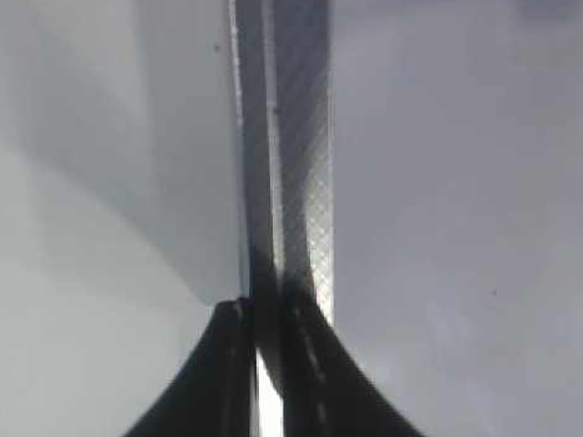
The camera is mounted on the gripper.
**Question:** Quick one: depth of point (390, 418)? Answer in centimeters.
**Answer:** 8.1 centimetres

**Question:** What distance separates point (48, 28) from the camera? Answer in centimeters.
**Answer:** 9.8 centimetres

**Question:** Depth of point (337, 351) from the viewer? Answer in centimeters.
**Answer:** 9.8 centimetres

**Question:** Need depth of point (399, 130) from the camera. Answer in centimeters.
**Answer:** 10.9 centimetres

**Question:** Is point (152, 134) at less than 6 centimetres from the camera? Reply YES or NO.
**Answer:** NO

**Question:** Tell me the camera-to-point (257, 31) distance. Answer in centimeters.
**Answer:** 9.8 centimetres

